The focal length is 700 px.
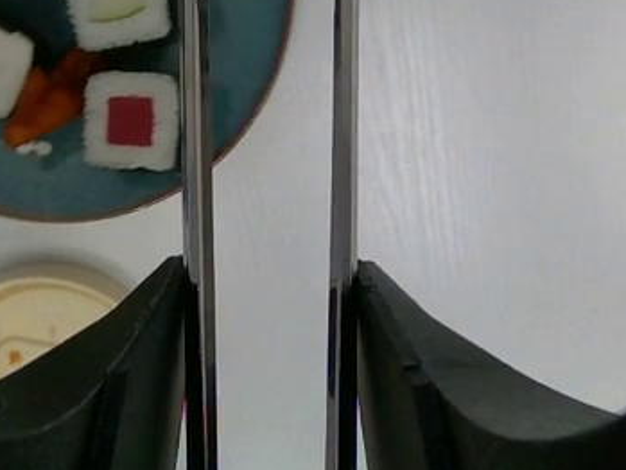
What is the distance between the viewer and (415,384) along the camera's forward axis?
83 millimetres

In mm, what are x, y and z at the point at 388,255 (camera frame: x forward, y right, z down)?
(366, 39, 10)

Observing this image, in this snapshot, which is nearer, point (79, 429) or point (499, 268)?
point (79, 429)

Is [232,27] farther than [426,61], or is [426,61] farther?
[426,61]

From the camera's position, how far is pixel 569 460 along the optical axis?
0.046m

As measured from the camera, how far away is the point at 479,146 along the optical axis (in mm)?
346

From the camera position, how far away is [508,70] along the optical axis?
13.08 inches

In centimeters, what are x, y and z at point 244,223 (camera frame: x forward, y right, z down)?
(35.4, -3.5, -0.6)

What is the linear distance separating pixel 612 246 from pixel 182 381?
308 millimetres

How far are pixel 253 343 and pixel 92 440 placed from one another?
31.7 centimetres

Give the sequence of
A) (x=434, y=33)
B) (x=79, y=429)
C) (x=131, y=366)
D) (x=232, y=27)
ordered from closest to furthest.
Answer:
(x=79, y=429), (x=131, y=366), (x=232, y=27), (x=434, y=33)

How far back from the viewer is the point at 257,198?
1.146ft

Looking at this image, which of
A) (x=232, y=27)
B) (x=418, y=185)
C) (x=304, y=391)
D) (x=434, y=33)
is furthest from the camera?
(x=304, y=391)

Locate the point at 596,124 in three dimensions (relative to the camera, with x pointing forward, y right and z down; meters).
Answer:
(0.345, 0.139, -0.055)

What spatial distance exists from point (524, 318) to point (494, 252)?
0.145 feet

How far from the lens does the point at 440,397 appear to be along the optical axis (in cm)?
7.8

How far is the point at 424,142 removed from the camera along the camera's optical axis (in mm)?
343

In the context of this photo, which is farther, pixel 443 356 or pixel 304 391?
pixel 304 391

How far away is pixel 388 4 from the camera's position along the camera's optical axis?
12.46 inches

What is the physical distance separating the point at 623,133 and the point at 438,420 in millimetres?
318

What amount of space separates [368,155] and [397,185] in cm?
2.2

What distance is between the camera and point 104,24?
278mm

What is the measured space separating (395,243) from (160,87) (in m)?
0.147
